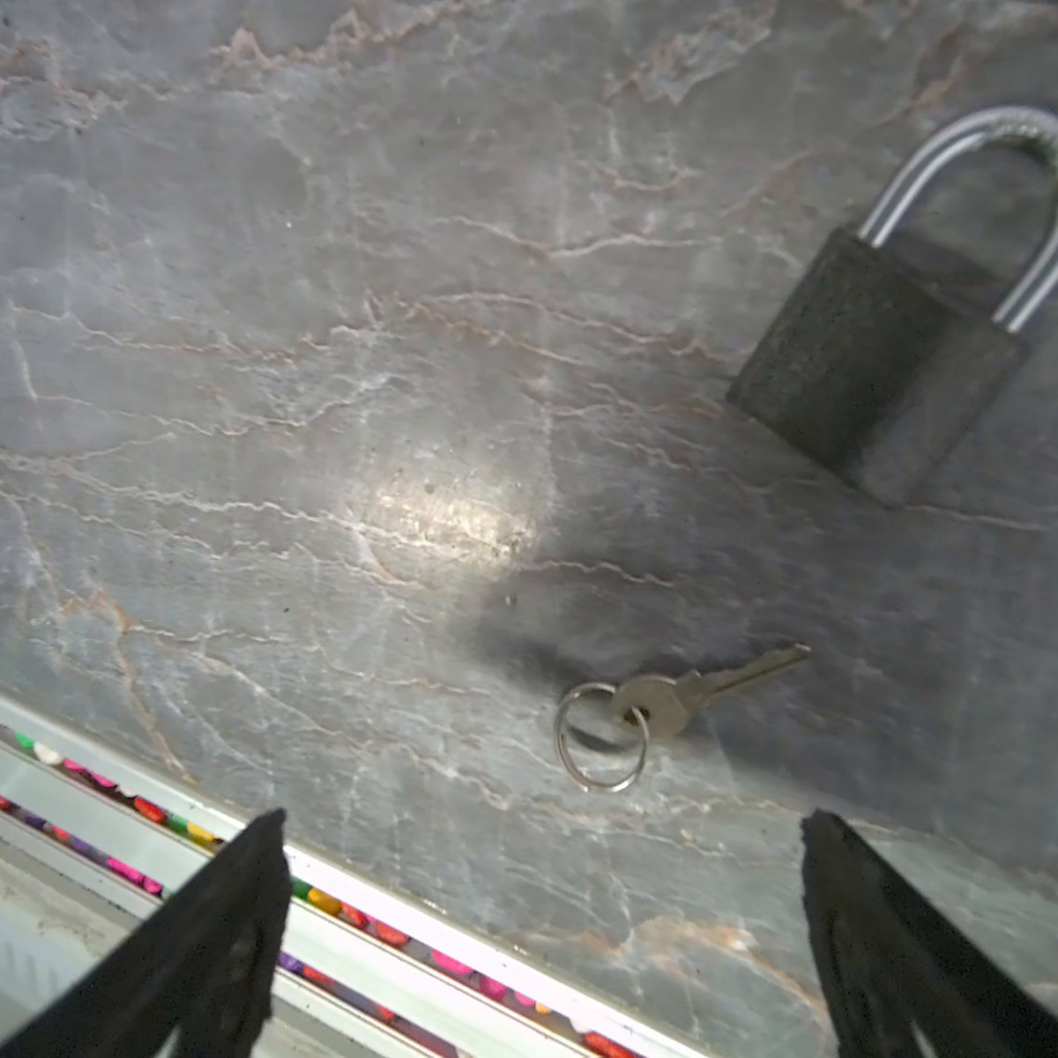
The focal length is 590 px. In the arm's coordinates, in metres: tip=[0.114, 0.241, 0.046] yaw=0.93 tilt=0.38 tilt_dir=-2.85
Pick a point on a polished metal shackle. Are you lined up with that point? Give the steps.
Polished metal shackle: pixel (1032, 130)
Going straight down, the gripper lands at: (591, 717)
Offset right in the picture ≈ 0.062 m
Offset up in the picture ≈ 0.099 m
Picture right, in the arm's axes = (cos(yaw), sin(yaw)) = (cos(0.93), sin(0.93)) = (0.598, 0.802)
Picture up, in the arm's axes = (-sin(yaw), cos(yaw)) = (-0.802, 0.598)
Move = offset right × picture right + offset up × picture up = 0.062 × (0.598, 0.802) + 0.099 × (-0.802, 0.598) = (-0.042, 0.109) m
Target = tip + move = (0.114, 0.241) + (-0.042, 0.109) = (0.072, 0.350) m
Distance to move = √((-0.042)² + 0.109²) = 0.117 m
Lined up (within 0.02 m)? 0.117 ≥ 0.02, so no
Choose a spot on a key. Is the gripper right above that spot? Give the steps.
Key: pixel (668, 699)
Going straight down, the gripper lands at: (591, 717)
Offset right in the picture ≈ 0.017 m
Offset up in the picture ≈ 0.006 m
Picture right, in the arm's axes = (cos(yaw), sin(yaw)) = (cos(0.93), sin(0.93)) = (0.598, 0.802)
Picture up, in the arm's axes = (-sin(yaw), cos(yaw)) = (-0.802, 0.598)
Move = offset right × picture right + offset up × picture up = 0.017 × (0.598, 0.802) + 0.006 × (-0.802, 0.598) = (0.005, 0.017) m
Target = tip + move = (0.114, 0.241) + (0.005, 0.017) = (0.119, 0.258) m
Distance to move = √(0.005² + 0.017²) = 0.018 m
Lined up (within 0.02 m)? 0.018 < 0.02, so yes
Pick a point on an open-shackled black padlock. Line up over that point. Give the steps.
Open-shackled black padlock: pixel (874, 372)
Going straight down, the gripper lands at: (591, 717)
Offset right in the picture ≈ 0.045 m
Offset up in the picture ≈ 0.068 m
Picture right, in the arm's axes = (cos(yaw), sin(yaw)) = (cos(0.93), sin(0.93)) = (0.598, 0.802)
Picture up, in the arm's axes = (-sin(yaw), cos(yaw)) = (-0.802, 0.598)
Move = offset right × picture right + offset up × picture up = 0.045 × (0.598, 0.802) + 0.068 × (-0.802, 0.598) = (-0.028, 0.077) m
Target = tip + move = (0.114, 0.241) + (-0.028, 0.077) = (0.086, 0.318) m
Distance to move = √((-0.028)² + 0.077²) = 0.082 m
Lined up before moving (within 0.02 m)? 0.082 ≥ 0.02, so no
